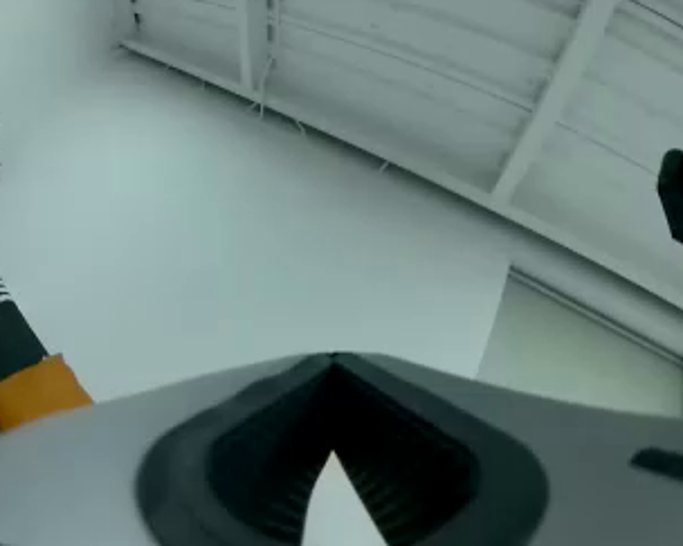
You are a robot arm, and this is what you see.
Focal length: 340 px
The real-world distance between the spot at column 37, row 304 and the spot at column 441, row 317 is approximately 1.85 m.
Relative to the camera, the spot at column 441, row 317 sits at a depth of 1.53 m.
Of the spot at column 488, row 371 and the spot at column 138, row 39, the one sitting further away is the spot at column 138, row 39.
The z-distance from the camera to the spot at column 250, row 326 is 1.41 m.
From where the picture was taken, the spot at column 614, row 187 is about 1.44 m away.
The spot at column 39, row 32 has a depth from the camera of 1.59 m.
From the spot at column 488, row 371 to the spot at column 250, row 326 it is 1.08 m.
